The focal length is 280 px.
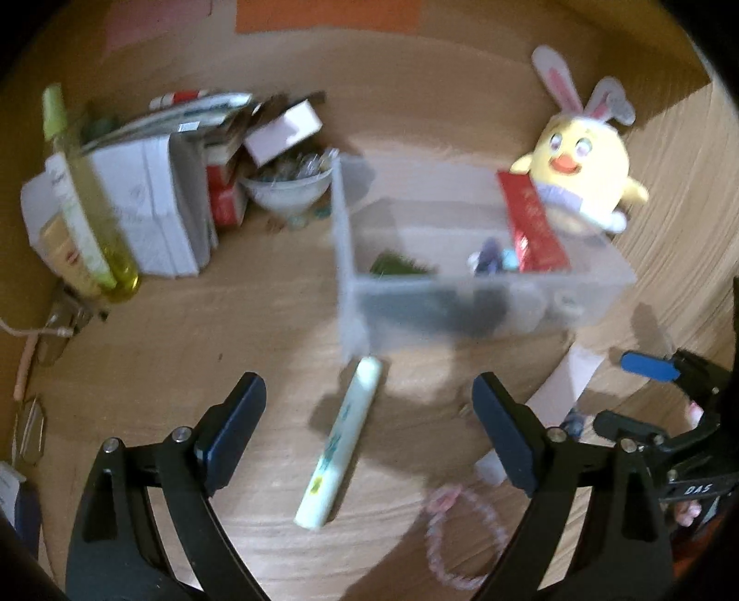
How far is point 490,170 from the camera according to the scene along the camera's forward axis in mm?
251

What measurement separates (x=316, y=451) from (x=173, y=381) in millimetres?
113

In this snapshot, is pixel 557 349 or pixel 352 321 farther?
pixel 557 349

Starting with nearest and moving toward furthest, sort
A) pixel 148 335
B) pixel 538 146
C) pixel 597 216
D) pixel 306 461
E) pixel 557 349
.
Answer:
pixel 306 461 < pixel 148 335 < pixel 557 349 < pixel 597 216 < pixel 538 146

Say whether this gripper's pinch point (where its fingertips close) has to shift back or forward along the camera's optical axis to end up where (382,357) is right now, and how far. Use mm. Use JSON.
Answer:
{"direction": "forward", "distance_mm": 61}

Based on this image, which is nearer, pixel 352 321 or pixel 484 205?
pixel 352 321

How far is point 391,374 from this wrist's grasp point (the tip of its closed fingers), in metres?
0.06

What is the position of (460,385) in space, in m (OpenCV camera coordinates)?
(0.062, 0.059, 0.180)

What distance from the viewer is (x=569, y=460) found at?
5.2 cm

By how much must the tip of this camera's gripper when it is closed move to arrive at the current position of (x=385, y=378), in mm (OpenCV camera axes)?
(11, 18, 50)

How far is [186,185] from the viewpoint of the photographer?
0.18m

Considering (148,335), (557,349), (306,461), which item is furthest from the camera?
(557,349)

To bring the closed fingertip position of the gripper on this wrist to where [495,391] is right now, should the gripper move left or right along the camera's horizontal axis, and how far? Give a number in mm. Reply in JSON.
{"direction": "right", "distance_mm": 45}

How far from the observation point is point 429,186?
26.0 centimetres

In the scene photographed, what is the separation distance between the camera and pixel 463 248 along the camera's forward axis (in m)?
0.28

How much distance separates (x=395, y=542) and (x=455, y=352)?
0.14 metres

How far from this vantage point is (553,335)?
0.695 feet

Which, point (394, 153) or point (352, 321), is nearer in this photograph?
point (352, 321)

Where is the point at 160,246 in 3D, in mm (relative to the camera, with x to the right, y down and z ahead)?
(-181, -46, 195)

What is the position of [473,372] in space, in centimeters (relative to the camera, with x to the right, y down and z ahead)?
(7.4, 5.2, 18.7)

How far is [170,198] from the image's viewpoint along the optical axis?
163mm

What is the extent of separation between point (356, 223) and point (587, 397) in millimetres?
274

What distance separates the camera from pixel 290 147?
24.6cm

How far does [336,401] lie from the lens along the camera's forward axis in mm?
167

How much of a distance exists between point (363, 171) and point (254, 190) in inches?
4.29

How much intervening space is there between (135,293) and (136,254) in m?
0.04

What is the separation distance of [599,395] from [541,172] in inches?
11.44
